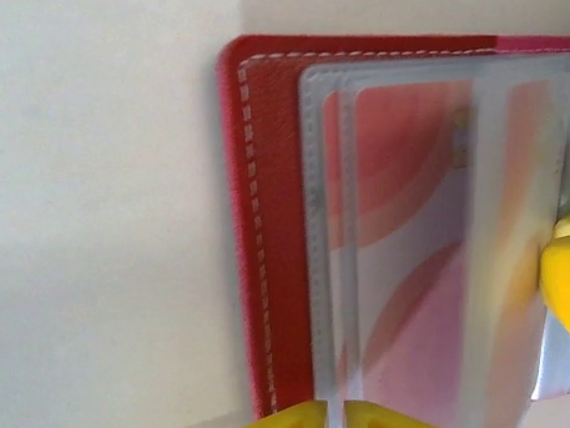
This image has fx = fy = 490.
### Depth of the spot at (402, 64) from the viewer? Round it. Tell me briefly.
Along the camera's viewing axis, the spot at (402, 64) is 4 inches out.

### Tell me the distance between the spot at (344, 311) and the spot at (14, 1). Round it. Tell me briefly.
The spot at (344, 311) and the spot at (14, 1) are 3 inches apart.

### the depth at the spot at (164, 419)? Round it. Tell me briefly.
From the viewpoint of this photo, the spot at (164, 419) is 4 inches away.

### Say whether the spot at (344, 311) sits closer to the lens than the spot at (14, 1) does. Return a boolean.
false

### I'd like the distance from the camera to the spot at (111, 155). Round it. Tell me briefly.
In camera coordinates, the spot at (111, 155) has a depth of 3 inches.

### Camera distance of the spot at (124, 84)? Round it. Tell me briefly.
The distance between the lens and the spot at (124, 84) is 3 inches.

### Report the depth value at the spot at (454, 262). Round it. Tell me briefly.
Relative to the camera, the spot at (454, 262) sits at a depth of 4 inches.

